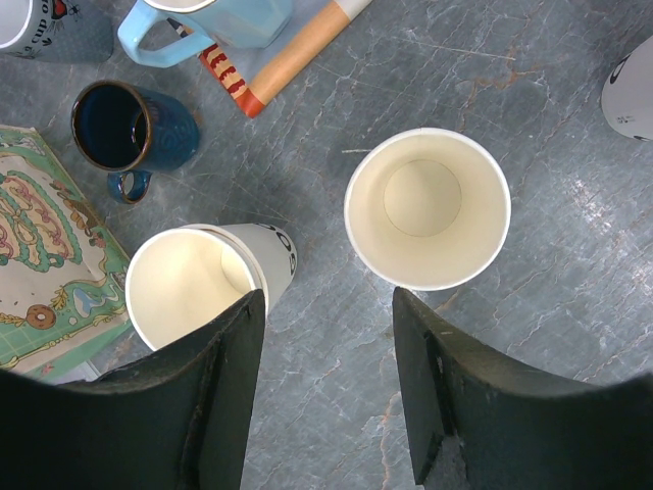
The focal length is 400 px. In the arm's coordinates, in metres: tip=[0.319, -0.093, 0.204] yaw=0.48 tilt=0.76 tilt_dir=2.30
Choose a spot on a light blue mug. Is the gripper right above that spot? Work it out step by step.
Light blue mug: at (237, 22)
Where the gripper would land: (362, 257)
Error right in the image ~ -0.084 m
Error up in the image ~ 0.143 m
Image right, in the arm's axes = (cos(yaw), sin(yaw)) = (cos(0.48), sin(0.48)) = (0.887, 0.462)
Image up, in the arm's axes = (-sin(yaw), cos(yaw)) = (-0.462, 0.887)
Move = error right * image right + error up * image up = -0.084 * (0.887, 0.462) + 0.143 * (-0.462, 0.887) = (-0.141, 0.088) m
Target = tip + move = (0.319, -0.093) + (-0.141, 0.088) = (0.178, -0.005) m
Length of the move = sqrt((-0.141)**2 + 0.088**2) = 0.166 m
Lined up (within 0.02 m)? 0.166 >= 0.02, so no
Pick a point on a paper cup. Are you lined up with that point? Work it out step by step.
Paper cup: at (427, 199)
Where the gripper would land: (362, 257)
Error right in the image ~ 0.034 m
Error up in the image ~ 0.029 m
Image right, in the arm's axes = (cos(yaw), sin(yaw)) = (cos(0.48), sin(0.48)) = (0.887, 0.462)
Image up, in the arm's axes = (-sin(yaw), cos(yaw)) = (-0.462, 0.887)
Move = error right * image right + error up * image up = 0.034 * (0.887, 0.462) + 0.029 * (-0.462, 0.887) = (0.017, 0.041) m
Target = tip + move = (0.319, -0.093) + (0.017, 0.041) = (0.336, -0.052) m
Length of the move = sqrt(0.017**2 + 0.041**2) = 0.044 m
Lined up (within 0.02 m)? 0.044 >= 0.02, so no
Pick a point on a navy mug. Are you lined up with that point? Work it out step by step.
Navy mug: at (133, 130)
Where the gripper would land: (362, 257)
Error right in the image ~ -0.210 m
Error up in the image ~ 0.089 m
Image right, in the arm's axes = (cos(yaw), sin(yaw)) = (cos(0.48), sin(0.48)) = (0.887, 0.462)
Image up, in the arm's axes = (-sin(yaw), cos(yaw)) = (-0.462, 0.887)
Move = error right * image right + error up * image up = -0.210 * (0.887, 0.462) + 0.089 * (-0.462, 0.887) = (-0.227, -0.018) m
Target = tip + move = (0.319, -0.093) + (-0.227, -0.018) = (0.092, -0.111) m
Length of the move = sqrt((-0.227)**2 + (-0.018)**2) = 0.228 m
Lined up (within 0.02 m)? 0.228 >= 0.02, so no
